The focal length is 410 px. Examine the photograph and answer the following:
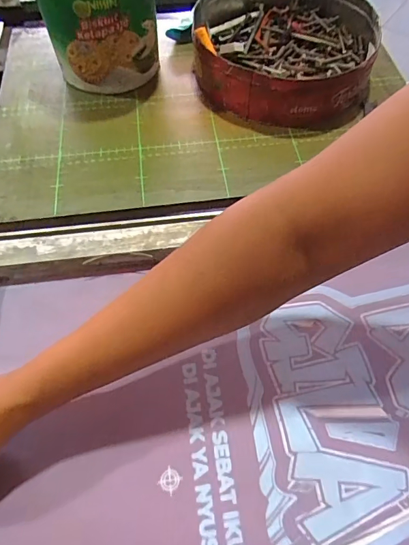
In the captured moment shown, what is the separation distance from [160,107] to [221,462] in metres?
0.457

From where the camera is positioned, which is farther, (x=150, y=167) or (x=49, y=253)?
(x=150, y=167)

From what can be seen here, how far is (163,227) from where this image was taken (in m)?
0.439

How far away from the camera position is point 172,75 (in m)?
0.610

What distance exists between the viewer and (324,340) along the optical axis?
0.400 m

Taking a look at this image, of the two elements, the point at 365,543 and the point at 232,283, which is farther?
the point at 365,543

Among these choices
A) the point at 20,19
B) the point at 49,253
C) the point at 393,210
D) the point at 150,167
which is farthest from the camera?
the point at 20,19

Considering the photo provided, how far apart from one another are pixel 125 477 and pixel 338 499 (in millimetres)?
173

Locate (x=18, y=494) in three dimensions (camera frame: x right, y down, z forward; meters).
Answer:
(-0.146, 0.174, 0.346)

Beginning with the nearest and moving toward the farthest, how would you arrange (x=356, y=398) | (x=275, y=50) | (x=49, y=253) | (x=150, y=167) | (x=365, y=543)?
(x=365, y=543)
(x=356, y=398)
(x=49, y=253)
(x=150, y=167)
(x=275, y=50)

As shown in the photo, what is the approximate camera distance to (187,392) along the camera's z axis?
38.0cm

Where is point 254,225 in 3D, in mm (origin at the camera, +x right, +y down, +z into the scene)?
(34, -32, 270)

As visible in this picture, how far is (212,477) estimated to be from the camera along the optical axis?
349mm

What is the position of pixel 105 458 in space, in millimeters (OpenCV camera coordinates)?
(-81, 153, 358)

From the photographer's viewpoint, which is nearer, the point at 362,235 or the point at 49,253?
the point at 362,235

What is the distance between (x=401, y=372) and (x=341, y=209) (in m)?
0.205

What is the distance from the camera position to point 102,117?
56.5 cm

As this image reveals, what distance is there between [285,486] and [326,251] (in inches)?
7.92

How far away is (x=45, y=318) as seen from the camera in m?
0.420

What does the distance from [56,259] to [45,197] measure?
0.370 feet

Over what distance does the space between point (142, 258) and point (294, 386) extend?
0.196 meters

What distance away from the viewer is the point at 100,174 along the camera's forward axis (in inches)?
20.28

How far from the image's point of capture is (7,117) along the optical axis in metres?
0.567
